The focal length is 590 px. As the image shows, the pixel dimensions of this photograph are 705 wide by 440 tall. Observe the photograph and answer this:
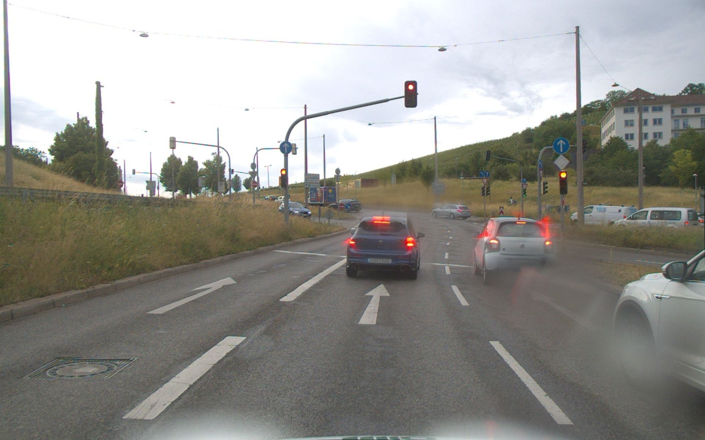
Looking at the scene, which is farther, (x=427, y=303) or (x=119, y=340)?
(x=427, y=303)

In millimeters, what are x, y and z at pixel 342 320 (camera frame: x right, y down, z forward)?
(-239, 1460, 8715)

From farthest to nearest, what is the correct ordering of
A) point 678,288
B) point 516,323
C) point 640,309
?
point 516,323
point 640,309
point 678,288

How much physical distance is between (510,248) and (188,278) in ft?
24.0

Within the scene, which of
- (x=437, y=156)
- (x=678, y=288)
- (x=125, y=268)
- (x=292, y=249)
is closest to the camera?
(x=678, y=288)

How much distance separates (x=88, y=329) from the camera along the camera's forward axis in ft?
24.9

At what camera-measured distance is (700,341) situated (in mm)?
4478

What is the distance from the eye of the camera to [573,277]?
15.6 m

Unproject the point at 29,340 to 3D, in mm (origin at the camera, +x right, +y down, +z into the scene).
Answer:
(-3957, 1417, 7126)

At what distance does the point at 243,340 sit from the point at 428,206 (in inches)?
2817

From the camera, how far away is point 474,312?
9.58 metres

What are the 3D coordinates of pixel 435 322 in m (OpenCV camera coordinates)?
(1.13, 1.48, 8.69)

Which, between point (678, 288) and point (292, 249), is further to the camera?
point (292, 249)

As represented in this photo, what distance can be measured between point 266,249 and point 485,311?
13280mm

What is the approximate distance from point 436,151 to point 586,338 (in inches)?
2767

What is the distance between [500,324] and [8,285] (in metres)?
7.47

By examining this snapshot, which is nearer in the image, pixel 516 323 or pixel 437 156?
pixel 516 323

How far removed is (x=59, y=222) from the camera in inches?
480

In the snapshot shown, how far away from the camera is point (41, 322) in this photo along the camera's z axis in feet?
26.2

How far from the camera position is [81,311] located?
8961 mm

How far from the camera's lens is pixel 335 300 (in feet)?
34.9

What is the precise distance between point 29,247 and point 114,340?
4165 mm

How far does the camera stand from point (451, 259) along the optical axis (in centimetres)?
2104
